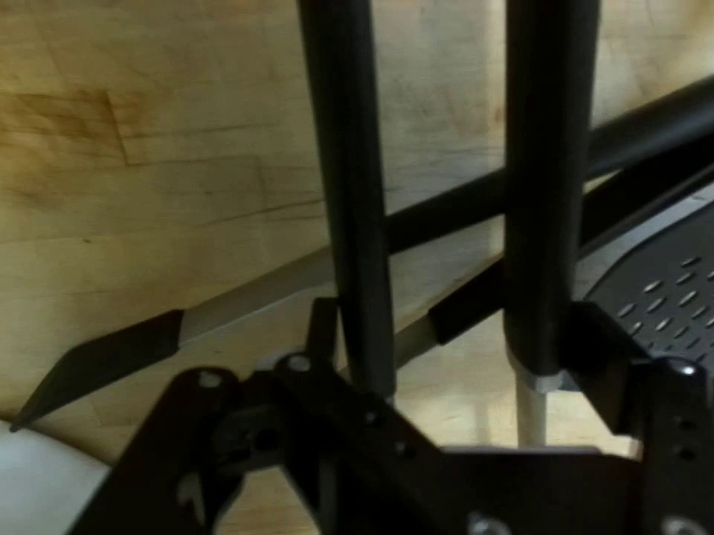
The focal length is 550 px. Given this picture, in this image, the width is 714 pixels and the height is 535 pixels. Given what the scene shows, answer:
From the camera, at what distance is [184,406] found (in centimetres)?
10.4

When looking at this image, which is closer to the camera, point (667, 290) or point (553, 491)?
point (553, 491)

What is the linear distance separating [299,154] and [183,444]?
0.337 feet

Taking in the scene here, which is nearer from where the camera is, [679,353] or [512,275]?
[512,275]

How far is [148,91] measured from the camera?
15.6 cm

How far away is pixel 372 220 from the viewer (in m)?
0.133

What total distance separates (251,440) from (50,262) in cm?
11.5

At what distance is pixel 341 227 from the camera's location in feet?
0.444

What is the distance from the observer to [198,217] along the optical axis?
18.0 centimetres

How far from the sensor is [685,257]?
6.90 inches

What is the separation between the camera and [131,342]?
197mm

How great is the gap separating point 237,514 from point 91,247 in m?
0.166

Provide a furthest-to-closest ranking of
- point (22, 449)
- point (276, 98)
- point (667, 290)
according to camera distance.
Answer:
point (22, 449)
point (667, 290)
point (276, 98)

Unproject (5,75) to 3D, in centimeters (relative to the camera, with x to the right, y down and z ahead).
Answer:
(-9.8, -5.3, 15.1)

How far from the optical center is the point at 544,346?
155 mm

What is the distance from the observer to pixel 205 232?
184 mm

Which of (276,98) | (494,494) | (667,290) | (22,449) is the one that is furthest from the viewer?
(22,449)

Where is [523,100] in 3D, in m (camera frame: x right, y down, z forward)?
(0.036, -0.037, 0.120)

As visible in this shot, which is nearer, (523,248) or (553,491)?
(553,491)

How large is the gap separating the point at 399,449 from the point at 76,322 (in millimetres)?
158

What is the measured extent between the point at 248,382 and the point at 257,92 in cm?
8.6

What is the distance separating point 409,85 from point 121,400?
170 millimetres

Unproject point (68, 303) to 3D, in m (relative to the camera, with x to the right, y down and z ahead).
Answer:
(-0.104, 0.013, 0.195)
